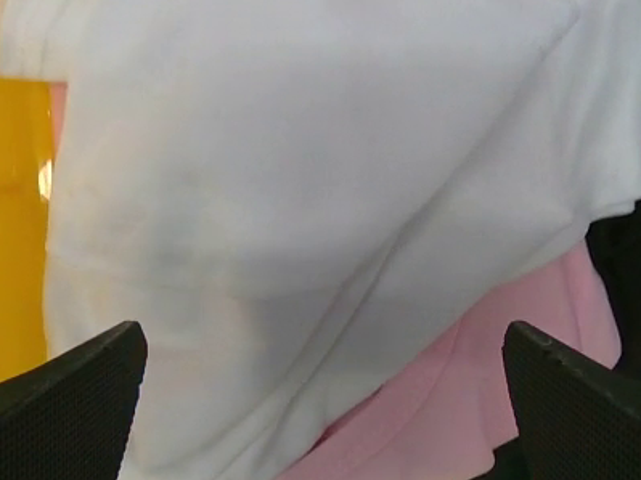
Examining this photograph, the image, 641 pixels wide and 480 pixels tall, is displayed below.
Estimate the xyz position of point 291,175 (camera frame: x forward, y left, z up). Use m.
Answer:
(0.182, 0.008, 0.018)

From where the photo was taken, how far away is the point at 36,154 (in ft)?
0.731

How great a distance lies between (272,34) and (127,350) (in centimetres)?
9.5

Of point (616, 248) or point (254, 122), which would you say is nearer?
point (254, 122)

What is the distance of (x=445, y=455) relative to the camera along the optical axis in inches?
7.68

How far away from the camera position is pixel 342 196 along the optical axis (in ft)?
0.589

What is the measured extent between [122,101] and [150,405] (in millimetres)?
99

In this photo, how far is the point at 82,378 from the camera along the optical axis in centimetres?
11.3

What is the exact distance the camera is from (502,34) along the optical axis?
0.561 ft

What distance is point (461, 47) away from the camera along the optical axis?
17.2cm

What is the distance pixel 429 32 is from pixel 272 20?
0.044m

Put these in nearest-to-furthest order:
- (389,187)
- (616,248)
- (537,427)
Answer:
1. (537,427)
2. (389,187)
3. (616,248)

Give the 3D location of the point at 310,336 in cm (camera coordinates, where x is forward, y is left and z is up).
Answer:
(19.0, 0.3, -2.9)

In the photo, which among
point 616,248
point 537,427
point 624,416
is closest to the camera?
point 624,416

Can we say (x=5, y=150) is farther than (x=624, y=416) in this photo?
Yes

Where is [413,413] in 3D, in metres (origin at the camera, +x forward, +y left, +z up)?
(0.190, -0.028, -0.053)

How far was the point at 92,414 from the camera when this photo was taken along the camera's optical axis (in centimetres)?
11.7

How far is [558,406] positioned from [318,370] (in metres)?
0.093

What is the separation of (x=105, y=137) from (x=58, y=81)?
0.031 meters

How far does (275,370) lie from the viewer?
0.195m

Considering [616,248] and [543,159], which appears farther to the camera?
[616,248]

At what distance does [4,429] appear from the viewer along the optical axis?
0.086 metres

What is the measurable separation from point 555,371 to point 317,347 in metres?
0.089
